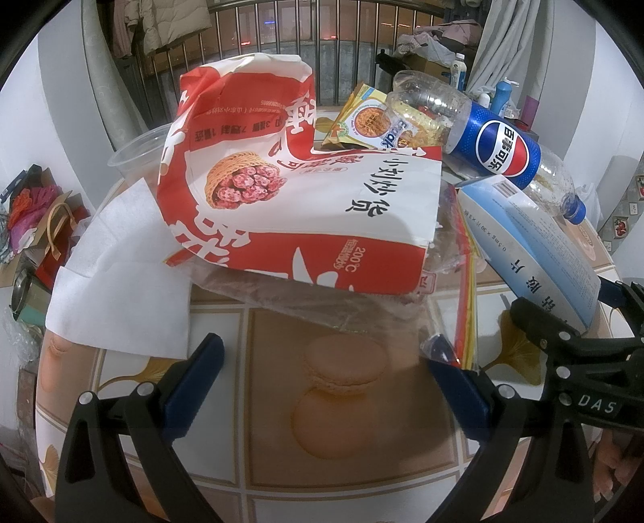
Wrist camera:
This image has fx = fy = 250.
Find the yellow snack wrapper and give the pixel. column 370, row 121
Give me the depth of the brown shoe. I can't spot any brown shoe.
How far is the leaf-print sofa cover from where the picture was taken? I can't spot any leaf-print sofa cover.
